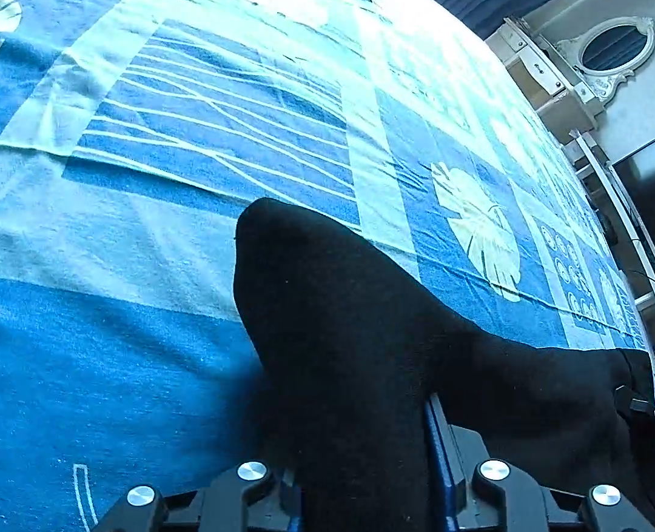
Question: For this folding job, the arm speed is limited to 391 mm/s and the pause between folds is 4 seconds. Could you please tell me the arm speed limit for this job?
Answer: 391 mm/s

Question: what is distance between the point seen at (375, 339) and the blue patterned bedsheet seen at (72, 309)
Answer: It comes to 9.5 centimeters.

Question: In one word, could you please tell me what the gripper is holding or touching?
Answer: Cloth

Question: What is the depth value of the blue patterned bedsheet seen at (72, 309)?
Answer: Depth: 9.7 centimeters.

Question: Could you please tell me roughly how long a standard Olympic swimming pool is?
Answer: A standard Olympic swimming pool is 50 metres long.

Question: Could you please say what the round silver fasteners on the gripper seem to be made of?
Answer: Shiny metal

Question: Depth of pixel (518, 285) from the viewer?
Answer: Estimated at 28.5 centimeters.

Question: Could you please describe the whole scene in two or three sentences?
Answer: A gripper is over a bed covered with a blue sheet patterned with pale stripes, lines and leaf shapes, and a piece of black cloth lies at its jaws. In the background are a white piece of furniture with drawers, an oval mirror in an ornate white frame, and a dark curtain.

